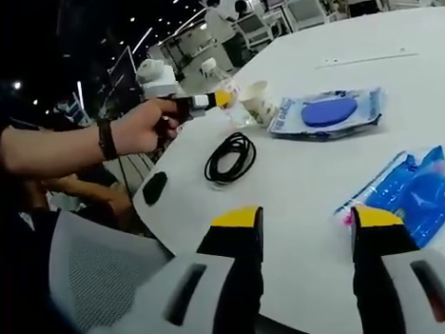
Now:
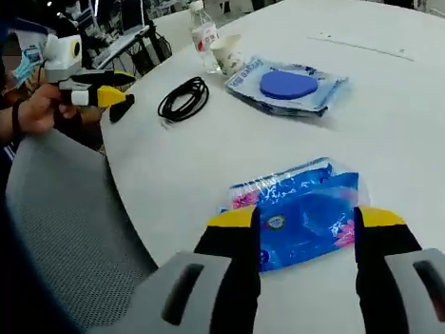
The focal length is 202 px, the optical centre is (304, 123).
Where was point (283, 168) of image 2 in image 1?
[372, 176]
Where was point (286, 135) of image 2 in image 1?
[356, 150]
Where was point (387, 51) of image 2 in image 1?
[391, 55]
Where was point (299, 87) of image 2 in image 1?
[341, 109]
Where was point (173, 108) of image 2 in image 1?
[222, 170]
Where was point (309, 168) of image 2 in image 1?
[394, 166]
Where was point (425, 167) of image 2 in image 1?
out of view
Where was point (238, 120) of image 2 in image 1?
[301, 156]
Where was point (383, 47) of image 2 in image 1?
[385, 52]
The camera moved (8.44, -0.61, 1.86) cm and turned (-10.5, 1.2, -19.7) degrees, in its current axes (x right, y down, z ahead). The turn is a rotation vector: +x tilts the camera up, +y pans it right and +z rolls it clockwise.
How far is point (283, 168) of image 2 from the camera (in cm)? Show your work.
Match in image 1: (372, 176)
Lens distortion: too large to triangulate
Depth ≈ 23.4 cm
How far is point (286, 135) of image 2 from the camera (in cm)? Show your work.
Match in image 1: (356, 150)
Lens distortion: small
Without the rotation = (356, 150) rotated by (10.5, -1.2, 19.7) degrees = (345, 128)
Shift in x = 345 − 286 = 59 px
Pixels from centre = 345 − 304 = 41 px
Depth = (focal length × move right − pixels from centre × move ahead) / shift = (202 × 8.44 − 41 × 1.86) / 59 = (1704.88 − 76.26) / 59 = 1628.62 / 59 = 27.6 cm
